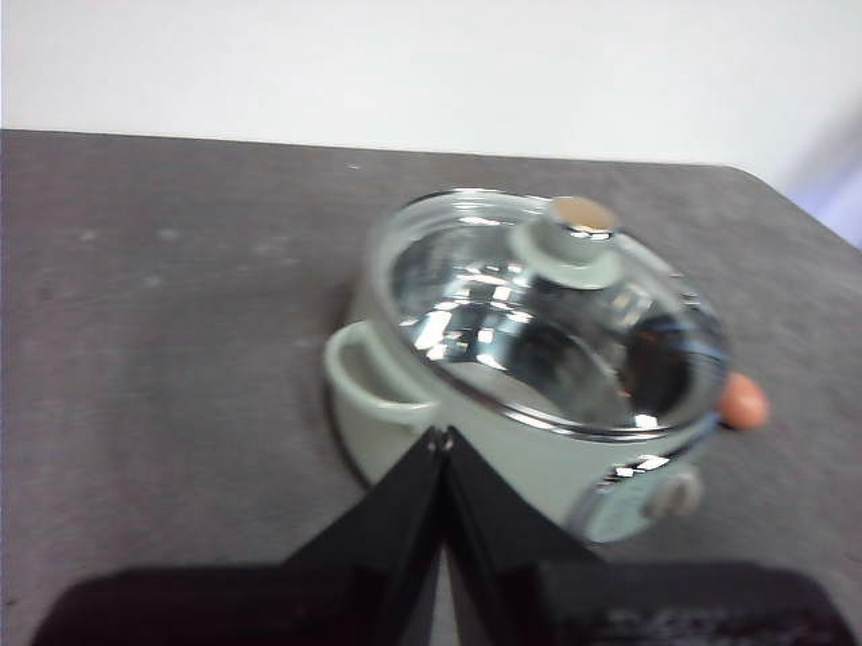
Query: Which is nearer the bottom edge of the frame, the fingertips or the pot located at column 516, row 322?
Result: The fingertips are nearer the bottom of the frame than the pot located at column 516, row 322.
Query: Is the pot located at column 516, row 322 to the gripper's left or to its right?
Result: From what I can see, right.
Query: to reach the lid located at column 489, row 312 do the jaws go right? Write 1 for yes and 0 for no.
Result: 1
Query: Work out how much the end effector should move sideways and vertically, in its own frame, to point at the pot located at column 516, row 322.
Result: You'd move 0.061 m right and 0.101 m down.
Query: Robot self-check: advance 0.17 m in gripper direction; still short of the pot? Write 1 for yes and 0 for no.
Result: 1
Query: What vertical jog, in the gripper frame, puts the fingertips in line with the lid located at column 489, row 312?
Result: The gripper should go 0.092 m down.
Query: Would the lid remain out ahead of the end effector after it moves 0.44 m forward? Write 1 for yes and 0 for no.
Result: 0
